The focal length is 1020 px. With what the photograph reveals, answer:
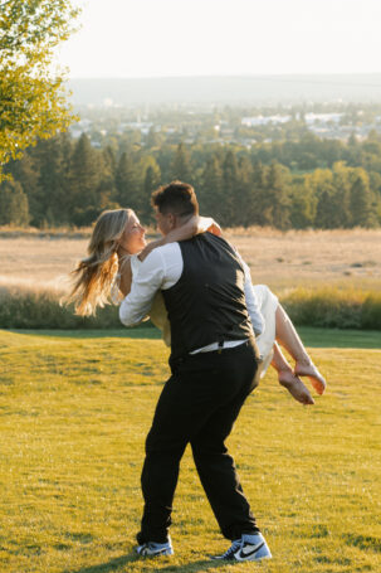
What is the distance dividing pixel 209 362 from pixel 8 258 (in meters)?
53.4

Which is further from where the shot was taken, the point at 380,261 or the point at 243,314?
the point at 380,261

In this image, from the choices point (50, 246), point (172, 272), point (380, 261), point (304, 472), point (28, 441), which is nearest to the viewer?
point (172, 272)

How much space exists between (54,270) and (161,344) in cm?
3126

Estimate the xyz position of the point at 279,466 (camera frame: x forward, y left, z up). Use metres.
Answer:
(11.40, -0.98, -1.94)

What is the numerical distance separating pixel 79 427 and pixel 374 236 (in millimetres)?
66136

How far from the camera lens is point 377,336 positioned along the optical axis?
31.3 metres

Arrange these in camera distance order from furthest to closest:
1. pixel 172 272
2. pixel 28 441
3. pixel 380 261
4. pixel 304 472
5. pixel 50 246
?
pixel 50 246, pixel 380 261, pixel 28 441, pixel 304 472, pixel 172 272

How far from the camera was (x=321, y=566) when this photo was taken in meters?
7.51

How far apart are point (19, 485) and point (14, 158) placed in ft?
38.0

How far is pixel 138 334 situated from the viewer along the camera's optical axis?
36.3 meters

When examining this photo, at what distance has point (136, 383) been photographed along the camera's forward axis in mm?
18733

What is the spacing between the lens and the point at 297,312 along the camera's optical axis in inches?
1339

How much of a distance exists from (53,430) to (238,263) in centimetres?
722

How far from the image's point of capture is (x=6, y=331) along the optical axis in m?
34.2

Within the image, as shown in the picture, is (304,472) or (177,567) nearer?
(177,567)

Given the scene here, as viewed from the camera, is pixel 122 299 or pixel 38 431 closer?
pixel 122 299

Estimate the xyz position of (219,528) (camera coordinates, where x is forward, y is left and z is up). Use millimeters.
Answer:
(8689, -242, -1964)

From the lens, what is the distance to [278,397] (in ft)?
57.4

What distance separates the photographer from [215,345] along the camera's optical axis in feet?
23.9

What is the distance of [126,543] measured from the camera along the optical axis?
8.33 meters

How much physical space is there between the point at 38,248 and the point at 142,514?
60.2 meters

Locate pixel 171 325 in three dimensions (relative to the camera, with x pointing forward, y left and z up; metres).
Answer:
(7.39, 0.13, -0.27)
